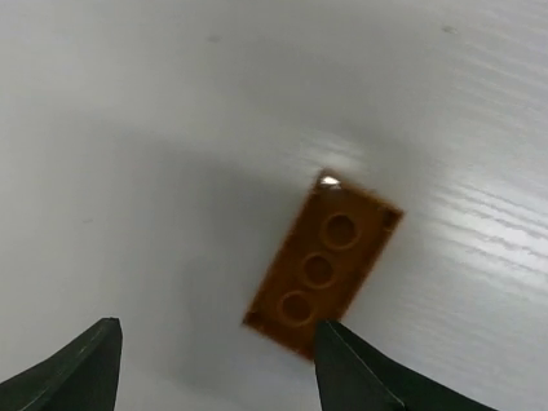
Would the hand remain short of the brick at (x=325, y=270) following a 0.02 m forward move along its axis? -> Yes.
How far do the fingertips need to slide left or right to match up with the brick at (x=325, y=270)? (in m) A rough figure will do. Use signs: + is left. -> -0.04
